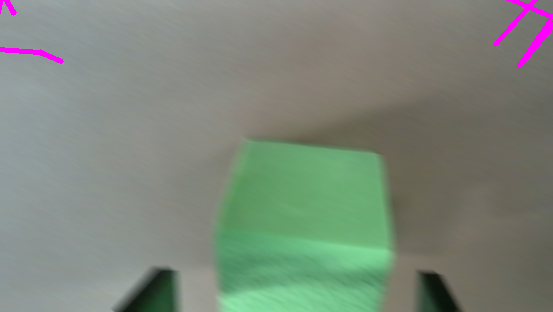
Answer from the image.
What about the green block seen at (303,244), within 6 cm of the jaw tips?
yes
